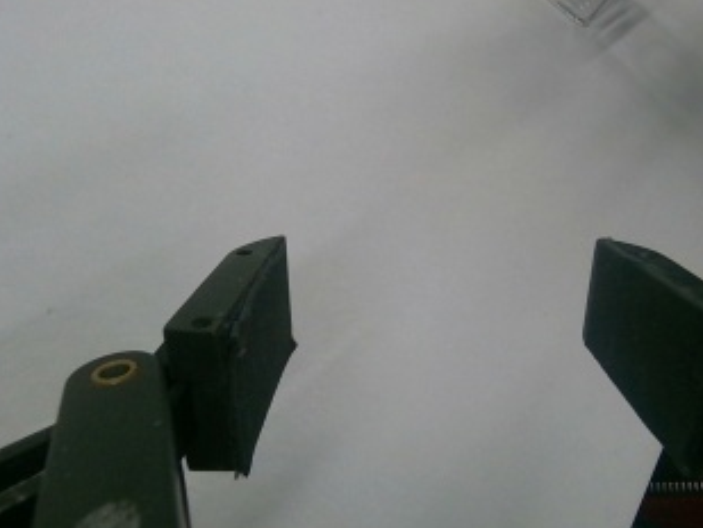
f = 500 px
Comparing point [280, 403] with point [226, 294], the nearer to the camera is point [226, 294].
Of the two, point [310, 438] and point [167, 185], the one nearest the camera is point [310, 438].
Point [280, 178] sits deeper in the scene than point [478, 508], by 3.9 centimetres.
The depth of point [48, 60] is 19.4 centimetres.
